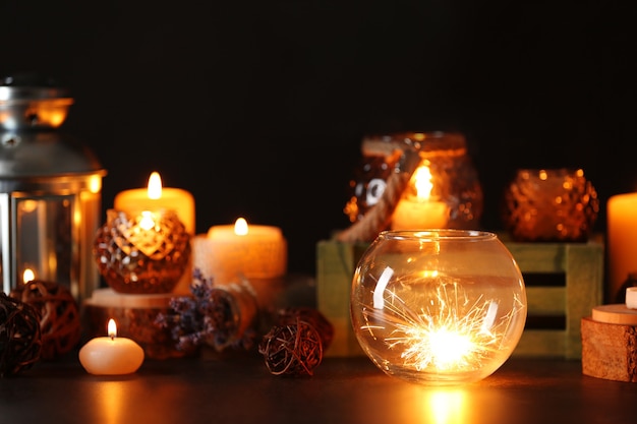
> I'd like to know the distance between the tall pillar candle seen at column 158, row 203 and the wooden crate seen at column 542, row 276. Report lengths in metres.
0.3
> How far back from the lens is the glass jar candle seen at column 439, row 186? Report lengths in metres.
1.4
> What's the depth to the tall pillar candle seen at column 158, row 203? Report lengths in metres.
1.5
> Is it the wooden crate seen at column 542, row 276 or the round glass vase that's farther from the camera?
wooden crate
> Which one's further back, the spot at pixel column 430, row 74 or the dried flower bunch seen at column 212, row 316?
spot at pixel column 430, row 74
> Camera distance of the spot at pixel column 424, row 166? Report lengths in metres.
1.4
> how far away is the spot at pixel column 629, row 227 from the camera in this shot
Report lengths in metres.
1.5
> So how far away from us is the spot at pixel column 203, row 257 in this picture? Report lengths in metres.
1.5
